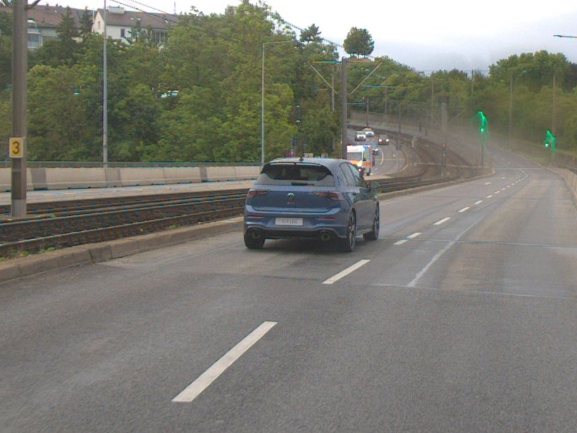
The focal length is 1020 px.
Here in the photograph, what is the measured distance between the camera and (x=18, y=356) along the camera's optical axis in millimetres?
7746

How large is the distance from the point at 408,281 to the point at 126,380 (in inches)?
248

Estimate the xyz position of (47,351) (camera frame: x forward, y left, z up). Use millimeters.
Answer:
(7923, 1769, -948)

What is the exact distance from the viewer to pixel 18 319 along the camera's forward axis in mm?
9225

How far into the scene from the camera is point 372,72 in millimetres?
51546

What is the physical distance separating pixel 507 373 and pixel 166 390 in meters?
2.41

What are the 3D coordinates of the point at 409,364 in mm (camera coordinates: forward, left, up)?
(7625, -897, -1049)

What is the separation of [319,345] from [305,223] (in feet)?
22.9

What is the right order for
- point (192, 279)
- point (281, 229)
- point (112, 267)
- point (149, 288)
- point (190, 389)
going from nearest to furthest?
point (190, 389) → point (149, 288) → point (192, 279) → point (112, 267) → point (281, 229)

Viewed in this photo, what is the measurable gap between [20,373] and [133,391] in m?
0.93

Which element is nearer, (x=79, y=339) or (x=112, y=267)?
(x=79, y=339)

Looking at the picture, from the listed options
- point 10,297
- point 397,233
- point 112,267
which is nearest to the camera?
point 10,297

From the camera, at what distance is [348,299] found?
10.9m

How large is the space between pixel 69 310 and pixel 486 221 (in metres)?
16.0

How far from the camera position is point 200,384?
272 inches

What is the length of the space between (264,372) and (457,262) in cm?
799

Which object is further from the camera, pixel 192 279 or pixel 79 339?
pixel 192 279

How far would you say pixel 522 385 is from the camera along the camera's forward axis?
6935mm

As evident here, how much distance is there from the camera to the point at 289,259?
1488 centimetres

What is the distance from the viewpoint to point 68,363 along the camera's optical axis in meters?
7.55

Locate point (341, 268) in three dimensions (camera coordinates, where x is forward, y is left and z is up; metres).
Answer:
(13.72, -0.71, -0.67)

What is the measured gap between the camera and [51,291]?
36.2ft

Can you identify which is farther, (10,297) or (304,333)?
(10,297)
